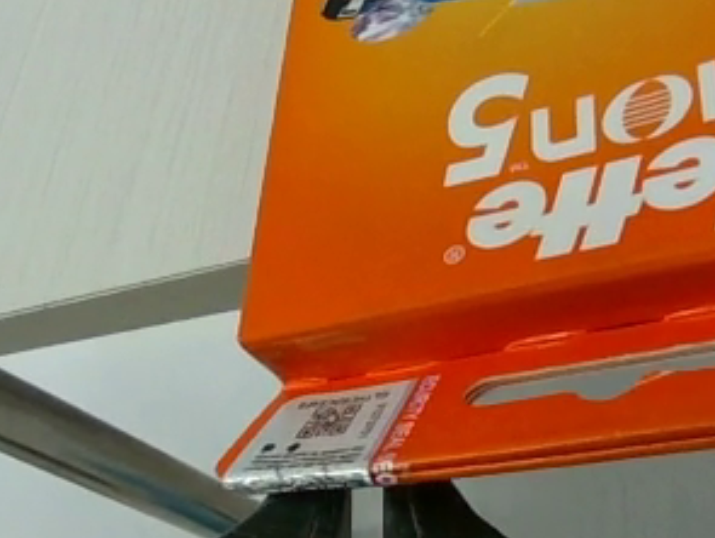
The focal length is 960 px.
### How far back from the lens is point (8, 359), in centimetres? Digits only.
79.2

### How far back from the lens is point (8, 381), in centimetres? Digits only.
31.9

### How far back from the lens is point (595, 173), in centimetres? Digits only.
11.4

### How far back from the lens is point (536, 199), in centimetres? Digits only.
11.7

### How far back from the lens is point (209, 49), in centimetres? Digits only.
21.5

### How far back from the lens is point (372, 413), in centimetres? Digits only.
12.2

